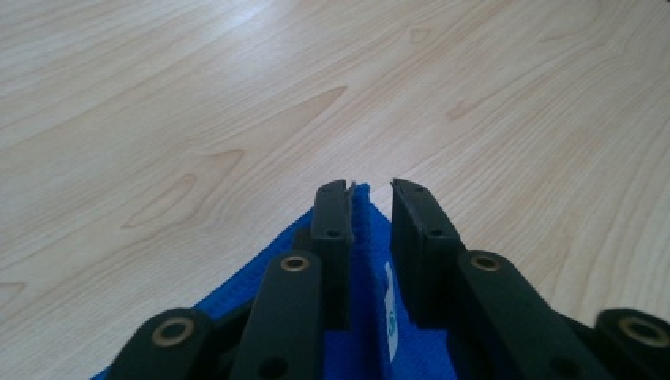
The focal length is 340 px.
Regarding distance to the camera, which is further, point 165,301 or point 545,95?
point 545,95

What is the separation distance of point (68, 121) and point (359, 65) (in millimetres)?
155

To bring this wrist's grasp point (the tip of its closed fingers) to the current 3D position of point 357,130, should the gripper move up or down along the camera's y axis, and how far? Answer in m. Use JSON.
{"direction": "up", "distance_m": 0.040}

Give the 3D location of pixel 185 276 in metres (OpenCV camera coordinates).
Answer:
(-0.061, 0.035, 0.140)

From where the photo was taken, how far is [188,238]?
0.480ft

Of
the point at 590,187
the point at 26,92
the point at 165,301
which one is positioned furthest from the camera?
the point at 590,187

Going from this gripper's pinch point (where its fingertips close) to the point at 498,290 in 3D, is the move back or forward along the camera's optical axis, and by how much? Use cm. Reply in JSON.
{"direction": "back", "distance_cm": 5.1}

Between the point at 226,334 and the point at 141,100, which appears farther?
the point at 141,100

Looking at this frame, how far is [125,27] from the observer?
7.58 inches

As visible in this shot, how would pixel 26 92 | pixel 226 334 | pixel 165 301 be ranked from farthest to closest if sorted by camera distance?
1. pixel 26 92
2. pixel 165 301
3. pixel 226 334

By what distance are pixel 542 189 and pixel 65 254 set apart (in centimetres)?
23.0

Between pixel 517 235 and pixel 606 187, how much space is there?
0.07 meters

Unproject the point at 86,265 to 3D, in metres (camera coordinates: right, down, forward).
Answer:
(-0.099, 0.030, 0.135)

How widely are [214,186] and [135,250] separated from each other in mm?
42

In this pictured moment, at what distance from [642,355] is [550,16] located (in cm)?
29.2

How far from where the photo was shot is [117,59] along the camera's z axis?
0.597 ft

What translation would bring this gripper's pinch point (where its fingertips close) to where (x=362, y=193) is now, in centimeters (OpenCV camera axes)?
(0.3, -0.6, 5.0)

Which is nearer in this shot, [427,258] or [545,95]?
[427,258]

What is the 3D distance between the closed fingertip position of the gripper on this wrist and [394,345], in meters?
0.05

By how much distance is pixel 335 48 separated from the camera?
211 millimetres

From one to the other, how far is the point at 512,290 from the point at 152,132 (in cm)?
16.6

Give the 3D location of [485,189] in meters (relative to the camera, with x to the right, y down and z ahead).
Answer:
(0.080, 0.000, 0.182)

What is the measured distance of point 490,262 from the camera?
7.2 centimetres

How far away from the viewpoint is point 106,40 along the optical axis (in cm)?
18.6

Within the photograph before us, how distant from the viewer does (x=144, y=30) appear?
194 millimetres

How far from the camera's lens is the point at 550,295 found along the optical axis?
16.1 cm

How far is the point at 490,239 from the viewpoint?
16.9 centimetres
